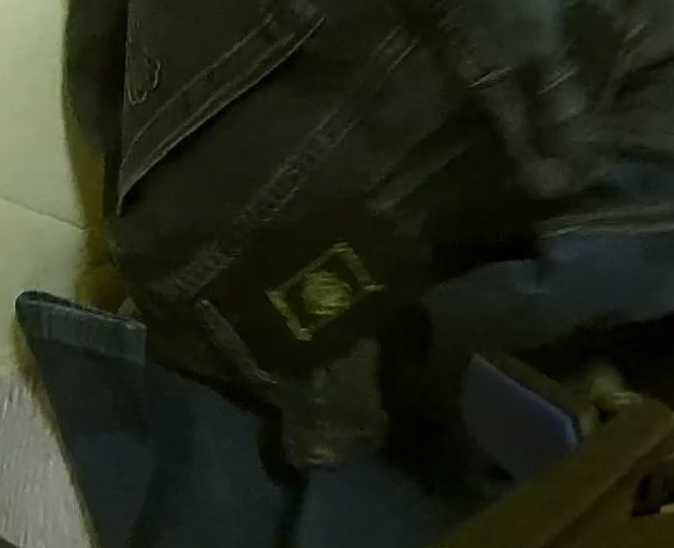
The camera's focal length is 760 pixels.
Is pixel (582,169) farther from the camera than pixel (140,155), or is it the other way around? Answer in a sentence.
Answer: Of the pair pixel (582,169) and pixel (140,155), the one farther out is pixel (140,155).
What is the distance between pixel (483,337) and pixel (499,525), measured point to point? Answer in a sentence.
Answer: The real-world distance between pixel (483,337) and pixel (499,525) is approximately 25.5 centimeters.
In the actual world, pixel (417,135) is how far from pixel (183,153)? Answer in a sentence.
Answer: As the crow flies, pixel (417,135) to pixel (183,153) is 12.0 centimeters.
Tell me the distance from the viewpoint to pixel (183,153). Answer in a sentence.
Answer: Seen from the camera, pixel (183,153) lies at a depth of 36.7 centimeters.
